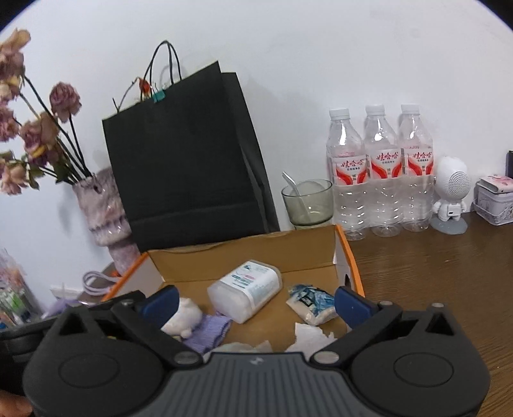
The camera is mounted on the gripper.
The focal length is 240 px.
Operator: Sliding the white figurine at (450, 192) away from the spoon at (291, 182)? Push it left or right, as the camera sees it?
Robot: right
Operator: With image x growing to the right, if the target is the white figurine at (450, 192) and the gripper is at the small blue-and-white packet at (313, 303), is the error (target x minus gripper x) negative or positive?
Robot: positive
